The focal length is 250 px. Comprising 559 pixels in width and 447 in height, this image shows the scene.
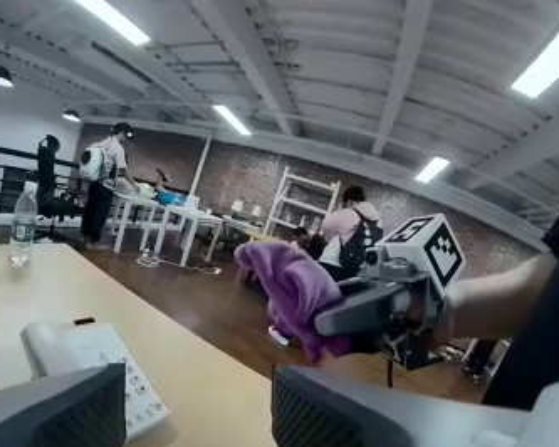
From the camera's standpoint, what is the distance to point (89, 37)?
2.480 metres

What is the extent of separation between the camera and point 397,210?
15.378 feet

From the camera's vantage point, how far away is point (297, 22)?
2.276m

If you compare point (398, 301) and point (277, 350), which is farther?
point (277, 350)

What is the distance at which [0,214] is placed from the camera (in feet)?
6.469

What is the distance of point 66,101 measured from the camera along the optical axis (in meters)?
4.101

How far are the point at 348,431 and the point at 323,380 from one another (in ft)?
0.069

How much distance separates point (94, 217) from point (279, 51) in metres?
3.007

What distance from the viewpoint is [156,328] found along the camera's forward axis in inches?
20.18

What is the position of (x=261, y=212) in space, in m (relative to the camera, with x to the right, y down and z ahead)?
(-0.346, -0.214, 4.935)

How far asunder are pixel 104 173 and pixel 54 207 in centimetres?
71.3

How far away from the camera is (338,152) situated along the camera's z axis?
4.757 m

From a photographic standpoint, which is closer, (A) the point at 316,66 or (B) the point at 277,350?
(B) the point at 277,350

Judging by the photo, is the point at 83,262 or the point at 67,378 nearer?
the point at 67,378

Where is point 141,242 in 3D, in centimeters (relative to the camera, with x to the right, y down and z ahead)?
(-203.7, 27.2, 338.5)

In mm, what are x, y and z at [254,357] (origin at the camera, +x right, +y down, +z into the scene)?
(-159, 1095, 1930)

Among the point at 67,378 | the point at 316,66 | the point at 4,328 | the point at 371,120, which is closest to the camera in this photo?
the point at 67,378

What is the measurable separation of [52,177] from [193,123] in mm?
3829

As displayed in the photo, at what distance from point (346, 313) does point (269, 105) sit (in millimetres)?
4016

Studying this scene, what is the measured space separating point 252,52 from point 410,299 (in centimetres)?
308.8

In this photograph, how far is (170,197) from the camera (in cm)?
349.4

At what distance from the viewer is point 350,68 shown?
2806 mm

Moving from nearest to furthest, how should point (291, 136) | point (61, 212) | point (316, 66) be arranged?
point (61, 212), point (316, 66), point (291, 136)
